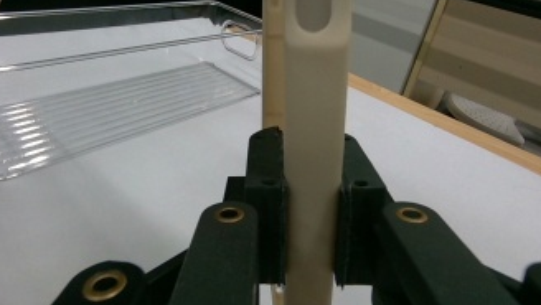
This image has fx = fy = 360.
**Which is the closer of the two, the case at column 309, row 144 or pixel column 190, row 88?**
the case at column 309, row 144

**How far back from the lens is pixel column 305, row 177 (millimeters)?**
77 mm

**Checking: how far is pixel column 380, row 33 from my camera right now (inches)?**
56.3 in

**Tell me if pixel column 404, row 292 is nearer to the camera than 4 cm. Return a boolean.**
false

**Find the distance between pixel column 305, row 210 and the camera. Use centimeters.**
7.9 cm

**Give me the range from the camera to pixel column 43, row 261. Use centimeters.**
18.8 cm

